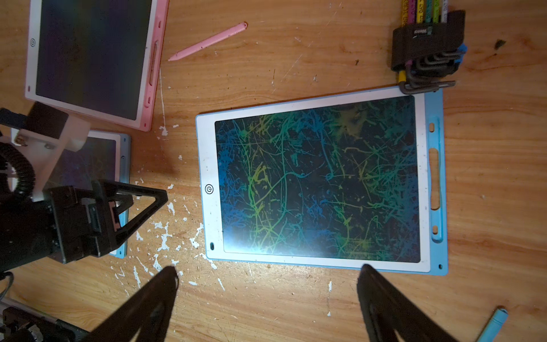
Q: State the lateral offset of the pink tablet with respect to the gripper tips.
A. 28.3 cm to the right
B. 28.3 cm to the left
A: B
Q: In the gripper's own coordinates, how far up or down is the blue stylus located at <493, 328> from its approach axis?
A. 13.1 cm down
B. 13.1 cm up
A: A
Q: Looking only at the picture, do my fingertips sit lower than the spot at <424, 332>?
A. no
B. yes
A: A
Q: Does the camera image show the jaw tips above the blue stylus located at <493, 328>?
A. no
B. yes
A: B
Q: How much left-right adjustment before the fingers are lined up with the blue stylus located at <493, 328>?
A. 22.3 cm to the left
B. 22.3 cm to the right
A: B
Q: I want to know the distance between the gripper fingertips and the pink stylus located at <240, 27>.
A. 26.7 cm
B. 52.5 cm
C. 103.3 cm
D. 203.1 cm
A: A
